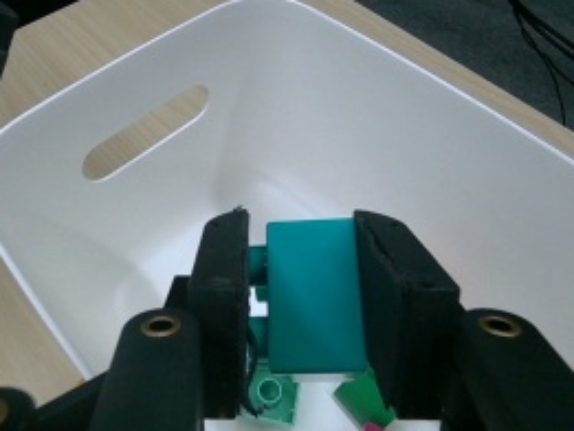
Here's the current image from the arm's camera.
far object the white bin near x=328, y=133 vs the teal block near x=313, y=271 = white bin
